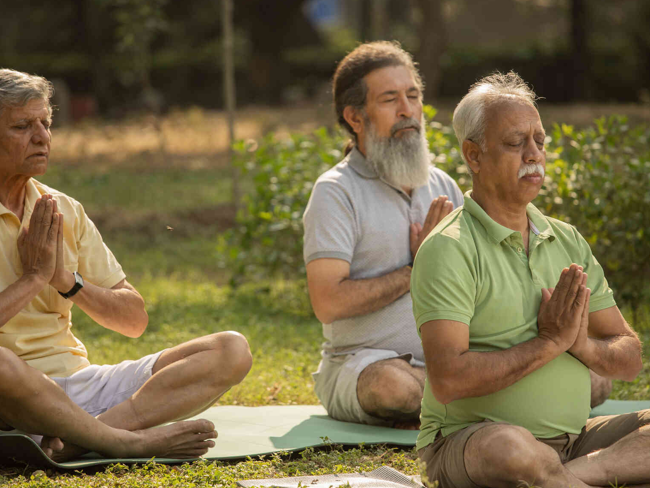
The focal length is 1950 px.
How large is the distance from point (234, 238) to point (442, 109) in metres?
18.7

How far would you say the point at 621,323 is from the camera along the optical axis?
269 inches

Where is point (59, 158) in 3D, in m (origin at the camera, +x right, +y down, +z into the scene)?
(-4.19, -1.35, 30.68)

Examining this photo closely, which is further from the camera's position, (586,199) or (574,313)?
(586,199)

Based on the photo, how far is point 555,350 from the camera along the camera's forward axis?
6.15 m

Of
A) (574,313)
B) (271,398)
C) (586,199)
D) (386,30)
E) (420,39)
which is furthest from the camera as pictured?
(386,30)

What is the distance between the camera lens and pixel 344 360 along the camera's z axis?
896cm

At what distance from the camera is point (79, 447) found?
7594mm

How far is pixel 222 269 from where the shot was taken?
18.3m

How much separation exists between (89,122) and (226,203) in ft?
51.1

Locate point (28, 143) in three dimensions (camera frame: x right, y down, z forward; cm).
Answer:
(-115, -39, 752)

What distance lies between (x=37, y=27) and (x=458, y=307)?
2222 inches

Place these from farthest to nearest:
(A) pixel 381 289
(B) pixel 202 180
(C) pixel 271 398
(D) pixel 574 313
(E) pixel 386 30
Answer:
(E) pixel 386 30
(B) pixel 202 180
(C) pixel 271 398
(A) pixel 381 289
(D) pixel 574 313

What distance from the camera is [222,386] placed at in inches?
317

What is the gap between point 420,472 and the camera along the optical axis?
6.90 metres

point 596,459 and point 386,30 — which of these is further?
point 386,30

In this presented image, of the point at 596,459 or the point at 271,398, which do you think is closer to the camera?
the point at 596,459

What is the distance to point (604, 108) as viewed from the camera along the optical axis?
32.1m

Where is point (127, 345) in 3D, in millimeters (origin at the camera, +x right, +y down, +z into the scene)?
(-1301, 670, 12826)

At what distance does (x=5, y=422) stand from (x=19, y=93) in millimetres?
1273

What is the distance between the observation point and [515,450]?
6066 millimetres

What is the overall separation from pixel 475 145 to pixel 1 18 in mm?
62785

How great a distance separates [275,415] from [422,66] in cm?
2525
